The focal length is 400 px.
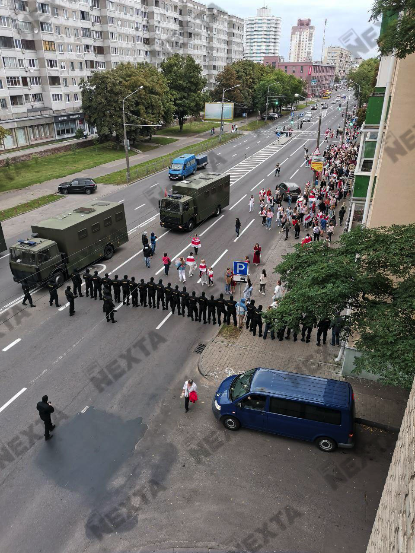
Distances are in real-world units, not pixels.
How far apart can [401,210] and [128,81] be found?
148 feet

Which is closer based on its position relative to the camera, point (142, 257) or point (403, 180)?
point (403, 180)

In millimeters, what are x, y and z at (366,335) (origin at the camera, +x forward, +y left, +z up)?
(9047, -3578, -1316)

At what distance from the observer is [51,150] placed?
166ft

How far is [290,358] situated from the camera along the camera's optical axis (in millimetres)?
13906

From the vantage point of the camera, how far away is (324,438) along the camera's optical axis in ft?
33.4

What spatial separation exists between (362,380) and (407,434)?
29.4 feet

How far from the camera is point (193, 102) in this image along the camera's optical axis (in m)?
61.2

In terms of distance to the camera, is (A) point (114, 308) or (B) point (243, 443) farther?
(A) point (114, 308)

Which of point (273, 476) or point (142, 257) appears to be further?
point (142, 257)

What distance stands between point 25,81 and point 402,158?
53.2 meters

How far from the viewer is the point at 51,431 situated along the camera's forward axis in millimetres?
10914

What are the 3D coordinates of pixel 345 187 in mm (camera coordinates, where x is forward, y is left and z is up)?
(31562, -10789, 6961)

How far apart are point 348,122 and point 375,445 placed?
72.2 meters

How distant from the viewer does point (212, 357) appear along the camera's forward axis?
14031 mm

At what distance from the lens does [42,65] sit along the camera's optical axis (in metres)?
52.5

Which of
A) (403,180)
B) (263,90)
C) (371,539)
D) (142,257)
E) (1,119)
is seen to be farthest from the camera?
(263,90)

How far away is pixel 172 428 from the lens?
11086 millimetres

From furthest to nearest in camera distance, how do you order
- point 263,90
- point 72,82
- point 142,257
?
point 263,90 → point 72,82 → point 142,257

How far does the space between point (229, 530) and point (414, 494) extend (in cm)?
631

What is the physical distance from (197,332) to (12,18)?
166 feet

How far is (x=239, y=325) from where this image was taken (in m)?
16.1

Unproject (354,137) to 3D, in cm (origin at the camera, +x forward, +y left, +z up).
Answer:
(5316, -1937, 1834)
